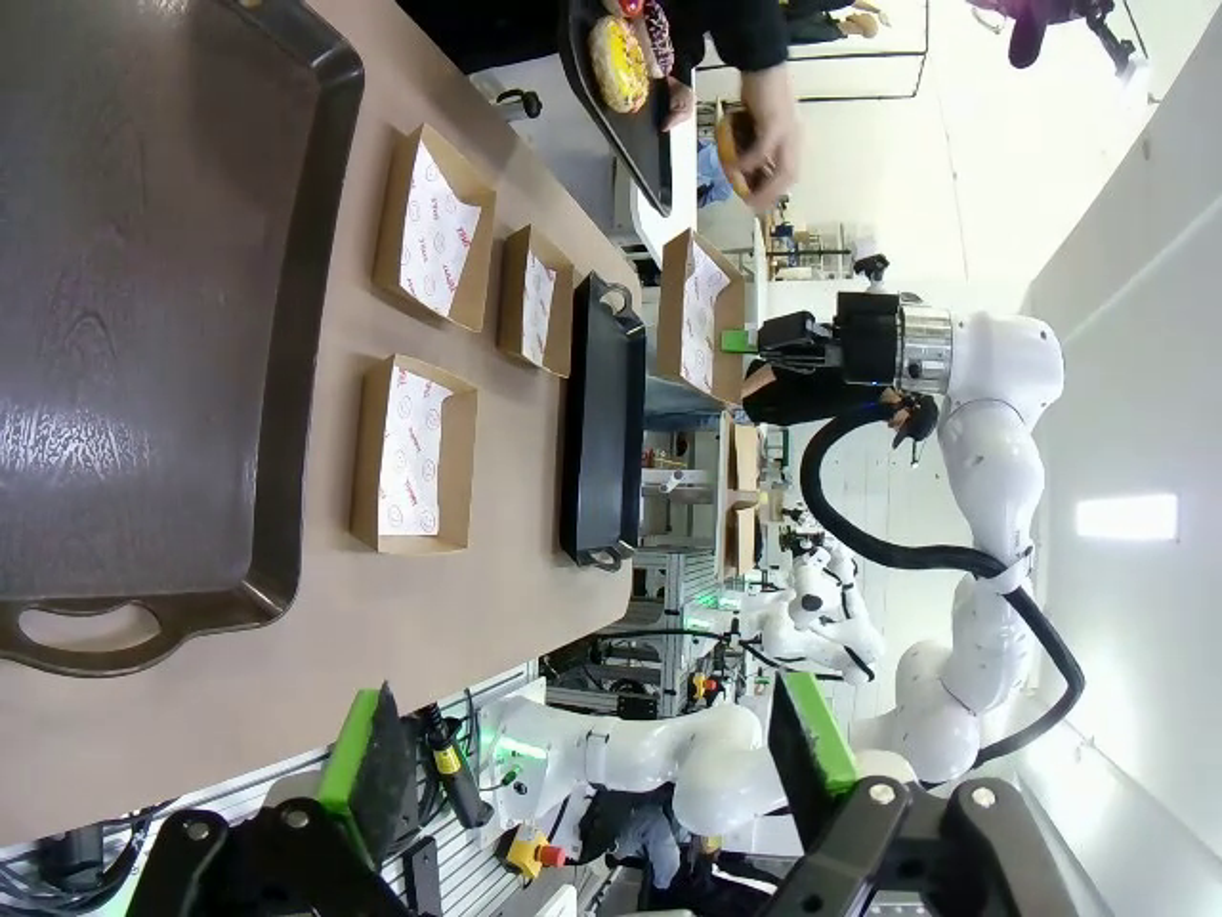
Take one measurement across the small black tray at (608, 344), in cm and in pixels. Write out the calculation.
Actual span ≈ 40.7 cm
Opposite edges: (597, 564), (608, 285)
Span in the image = √((608 − 597)² + (564 − 285)²) = 279 px
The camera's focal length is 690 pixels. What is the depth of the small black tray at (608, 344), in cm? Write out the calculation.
Depth = focal length × actual span / span in the image = 690 × 40.7 / 279 = 100.7 cm
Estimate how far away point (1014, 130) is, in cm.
413.4
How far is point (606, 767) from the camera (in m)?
0.961
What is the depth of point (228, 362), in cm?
35.6
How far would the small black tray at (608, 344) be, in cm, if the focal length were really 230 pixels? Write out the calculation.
Depth = focal length × actual span / span in the image = 230 × 40.7 / 279 = 33.6 cm
